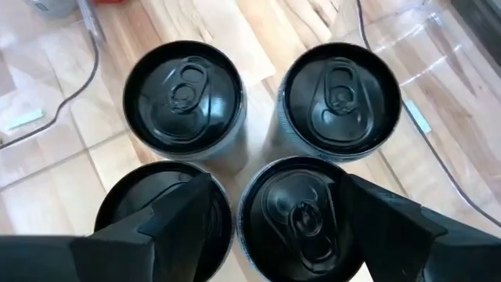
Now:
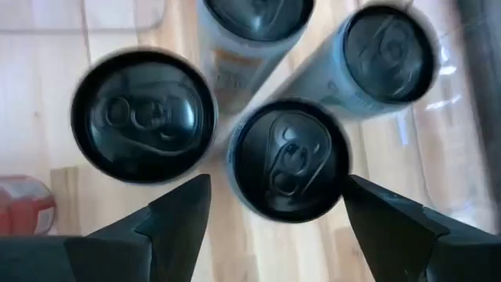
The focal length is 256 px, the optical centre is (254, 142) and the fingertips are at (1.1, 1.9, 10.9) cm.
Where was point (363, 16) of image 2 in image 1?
[299, 68]
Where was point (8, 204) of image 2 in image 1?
out of view
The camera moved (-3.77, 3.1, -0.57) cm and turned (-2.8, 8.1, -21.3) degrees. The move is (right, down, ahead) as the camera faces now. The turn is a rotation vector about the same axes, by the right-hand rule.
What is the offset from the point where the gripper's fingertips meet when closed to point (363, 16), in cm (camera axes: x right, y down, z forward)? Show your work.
Match in image 1: (299, 68)
Lens distortion: small
Without the rotation = (299, 68) rotated by (2.8, -8.1, 21.3) degrees = (289, 71)
Shift in x = 289 - 363 = -74 px
Pixels from centre = 289 - 254 = 35 px
Depth = (focal length * move right - pixels from centre * move ahead) / shift = (256 * (-3.77) - 35 * (-0.57)) / (-74) = (-965.12 - (-19.95)) / (-74) = -945.17 / (-74) = 12.8 cm
Right of the camera = (x - centre x) * depth / focal length = (363 - 254) * 12.8 / 256 = 5.5 cm
Down from the camera = (y - centre y) * depth / focal length = (16 - 142) * 12.8 / 256 = -6.3 cm
Offset = (right, down, depth) - fingertips = (5.5, -6.3, 12.8) - (1.1, 1.9, 10.9) = (4.4, -8.2, 1.9) cm
Between the fingers? no
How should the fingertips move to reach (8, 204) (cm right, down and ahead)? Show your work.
Match in image 1: out of view, so can't triangulate
Depth by eye ~ 17.2 cm
Right of the camera ~ -16.8 cm
Down from the camera ~ 4.2 cm
Offset = (right, down, depth) - fingertips = (-16.8, 4.2, 17.2) - (1.1, 1.9, 10.9) = (-17.9, 2.3, 6.3) cm
Between the fingers? no
